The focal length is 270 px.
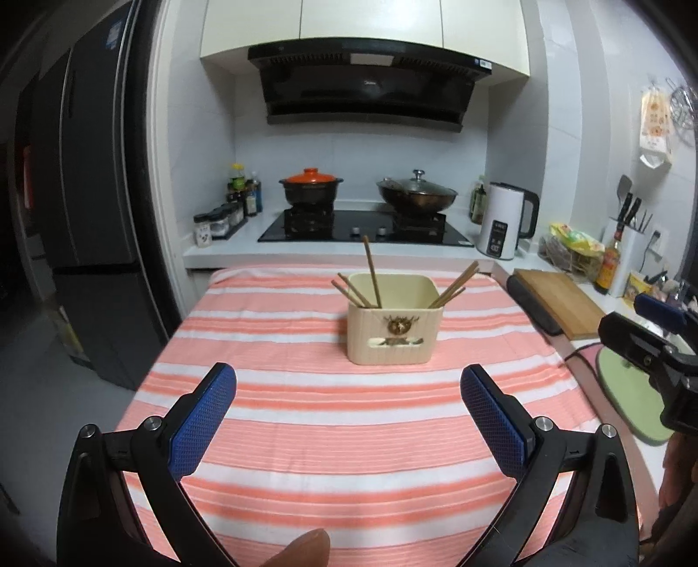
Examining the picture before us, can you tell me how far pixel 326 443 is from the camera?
1.092 ft

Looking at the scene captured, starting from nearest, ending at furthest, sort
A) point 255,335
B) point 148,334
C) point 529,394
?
point 529,394
point 255,335
point 148,334

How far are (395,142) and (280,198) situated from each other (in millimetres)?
623

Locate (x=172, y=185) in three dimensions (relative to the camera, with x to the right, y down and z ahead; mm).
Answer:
(-545, -323, 670)

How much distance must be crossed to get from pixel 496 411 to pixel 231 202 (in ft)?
3.886

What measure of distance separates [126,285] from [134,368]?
1.700ft

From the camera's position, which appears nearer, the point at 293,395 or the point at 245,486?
the point at 245,486

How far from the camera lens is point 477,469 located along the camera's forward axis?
0.916 feet

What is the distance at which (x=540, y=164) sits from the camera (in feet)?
2.375

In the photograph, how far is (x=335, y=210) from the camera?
123.8cm

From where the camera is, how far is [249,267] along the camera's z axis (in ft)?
2.465

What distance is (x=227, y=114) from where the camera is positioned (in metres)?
0.945

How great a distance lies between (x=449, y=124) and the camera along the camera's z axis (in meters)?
0.996

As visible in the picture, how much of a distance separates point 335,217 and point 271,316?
2.072ft

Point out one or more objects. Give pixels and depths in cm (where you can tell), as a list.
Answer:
- pink-and-white striped cloth (349, 436): 34.4 cm
- wooden chopsticks (372, 272)
- white kettle (506, 224): 72.4 cm
- cream utensil box (395, 329): 43.0 cm

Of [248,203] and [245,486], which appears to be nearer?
[245,486]

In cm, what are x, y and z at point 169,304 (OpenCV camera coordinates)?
(-61.3, 5.6, 78.5)

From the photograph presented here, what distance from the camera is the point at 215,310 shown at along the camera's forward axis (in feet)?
1.989
